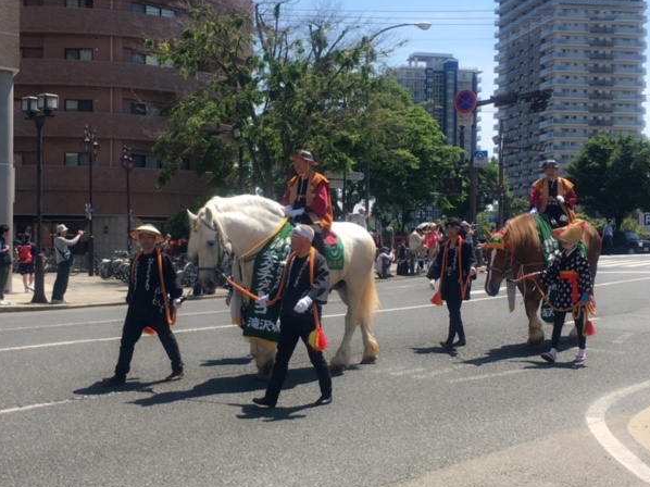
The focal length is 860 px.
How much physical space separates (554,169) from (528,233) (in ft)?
3.45

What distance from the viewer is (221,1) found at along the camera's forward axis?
4858 centimetres

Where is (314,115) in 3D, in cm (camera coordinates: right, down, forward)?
(-36, -447, 3012)

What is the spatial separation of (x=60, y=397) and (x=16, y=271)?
67.5 feet

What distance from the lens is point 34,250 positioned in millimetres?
26178

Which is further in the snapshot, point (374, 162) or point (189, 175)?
point (189, 175)

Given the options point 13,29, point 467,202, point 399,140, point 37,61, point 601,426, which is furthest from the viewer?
point 467,202

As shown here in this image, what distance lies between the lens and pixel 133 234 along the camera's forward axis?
9608mm

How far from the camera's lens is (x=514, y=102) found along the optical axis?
98.1 ft

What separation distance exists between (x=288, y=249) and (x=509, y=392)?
2.84 metres

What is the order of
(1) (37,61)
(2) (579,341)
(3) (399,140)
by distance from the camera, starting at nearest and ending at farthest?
(2) (579,341), (3) (399,140), (1) (37,61)

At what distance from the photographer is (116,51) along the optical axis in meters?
48.3

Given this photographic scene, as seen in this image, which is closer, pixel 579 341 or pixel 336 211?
pixel 579 341

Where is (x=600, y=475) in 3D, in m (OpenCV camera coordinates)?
(2.04, 1.72, 6.37)

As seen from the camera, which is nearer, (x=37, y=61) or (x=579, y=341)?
(x=579, y=341)

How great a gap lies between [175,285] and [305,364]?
87.0 inches

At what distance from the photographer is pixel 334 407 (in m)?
8.41

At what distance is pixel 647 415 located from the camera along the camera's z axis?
8257 mm

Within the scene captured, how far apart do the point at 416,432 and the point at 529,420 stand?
4.06 ft

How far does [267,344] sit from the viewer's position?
9.04 m

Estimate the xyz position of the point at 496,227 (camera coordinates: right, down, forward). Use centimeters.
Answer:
(762, -70, 3823)

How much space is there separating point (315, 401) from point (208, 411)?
1.14 meters

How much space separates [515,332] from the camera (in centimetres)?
1411
